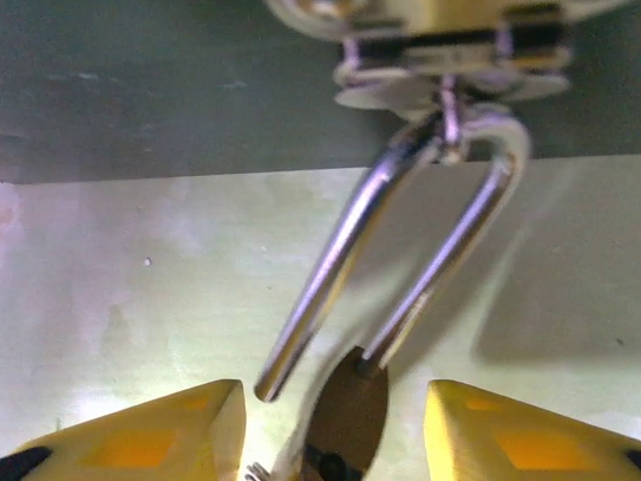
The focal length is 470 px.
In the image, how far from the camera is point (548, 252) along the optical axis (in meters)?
0.097

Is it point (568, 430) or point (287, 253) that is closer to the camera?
point (568, 430)

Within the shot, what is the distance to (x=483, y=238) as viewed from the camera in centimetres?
10.0

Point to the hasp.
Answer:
[452, 47]

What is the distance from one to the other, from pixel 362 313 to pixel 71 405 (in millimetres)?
80

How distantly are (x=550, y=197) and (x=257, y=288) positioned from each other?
68 mm

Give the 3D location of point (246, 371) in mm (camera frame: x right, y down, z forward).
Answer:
(-18, 31, 111)

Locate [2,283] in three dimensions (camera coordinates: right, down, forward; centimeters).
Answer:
(-8.6, 1.2, 12.7)

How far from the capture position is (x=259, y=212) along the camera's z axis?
4.38 inches

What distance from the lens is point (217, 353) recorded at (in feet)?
0.370

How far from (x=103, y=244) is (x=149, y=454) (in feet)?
0.211

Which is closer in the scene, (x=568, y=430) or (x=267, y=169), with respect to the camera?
(x=568, y=430)

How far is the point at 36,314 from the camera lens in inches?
4.89

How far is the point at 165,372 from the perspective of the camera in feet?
0.379

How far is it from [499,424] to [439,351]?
0.030 metres

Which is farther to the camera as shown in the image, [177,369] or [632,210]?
[177,369]

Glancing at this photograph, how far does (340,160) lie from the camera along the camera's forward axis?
0.098 metres

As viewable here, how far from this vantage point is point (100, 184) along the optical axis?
0.121 metres
